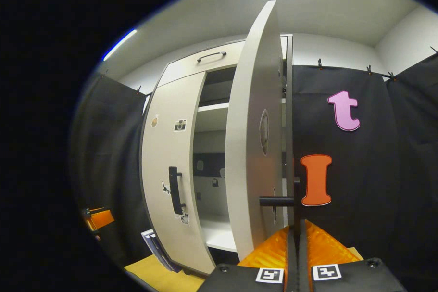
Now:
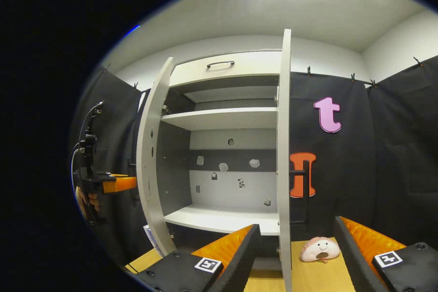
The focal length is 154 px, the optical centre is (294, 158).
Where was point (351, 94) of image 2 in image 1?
[368, 87]
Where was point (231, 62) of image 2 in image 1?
[222, 53]
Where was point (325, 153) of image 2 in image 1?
[342, 154]
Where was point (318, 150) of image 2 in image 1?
[334, 152]
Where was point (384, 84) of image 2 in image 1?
[404, 76]
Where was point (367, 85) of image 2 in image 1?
[385, 78]
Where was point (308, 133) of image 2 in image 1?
[323, 133]
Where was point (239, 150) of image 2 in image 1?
hidden
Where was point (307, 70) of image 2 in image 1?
[318, 63]
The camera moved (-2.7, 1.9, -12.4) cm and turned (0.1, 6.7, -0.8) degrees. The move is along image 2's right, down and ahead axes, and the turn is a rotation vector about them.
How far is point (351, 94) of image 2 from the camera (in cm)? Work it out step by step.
Match in image 1: (368, 87)
Lens distortion: too large to triangulate
Depth by eye ≈ 107.6 cm
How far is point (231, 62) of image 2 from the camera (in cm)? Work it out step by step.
Match in image 1: (222, 53)
Lens distortion: too large to triangulate
Depth by eye ≈ 46.3 cm
